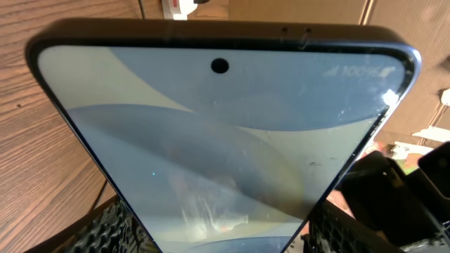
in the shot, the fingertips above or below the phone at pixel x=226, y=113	Below.
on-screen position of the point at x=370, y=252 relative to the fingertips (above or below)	Below.
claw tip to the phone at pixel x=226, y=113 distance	5.2 centimetres.
